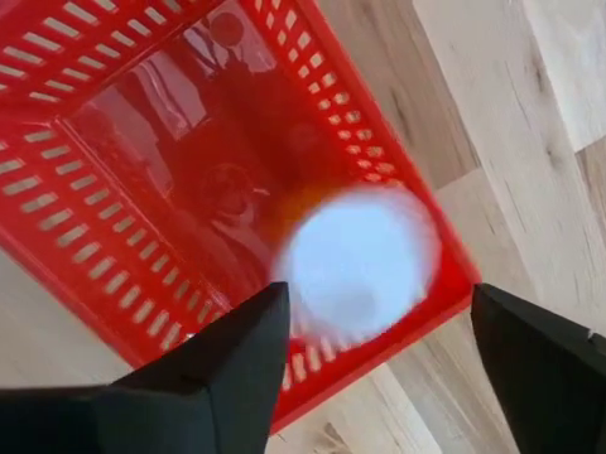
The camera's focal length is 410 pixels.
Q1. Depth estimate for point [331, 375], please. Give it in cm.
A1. 14.3 centimetres

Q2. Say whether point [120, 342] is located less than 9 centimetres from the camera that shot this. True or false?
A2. false

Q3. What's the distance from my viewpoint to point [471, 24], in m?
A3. 0.167 metres

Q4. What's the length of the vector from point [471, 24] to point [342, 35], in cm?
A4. 5.6 centimetres

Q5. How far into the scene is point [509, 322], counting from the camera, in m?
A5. 0.082 metres

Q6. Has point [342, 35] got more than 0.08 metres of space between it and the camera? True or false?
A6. true

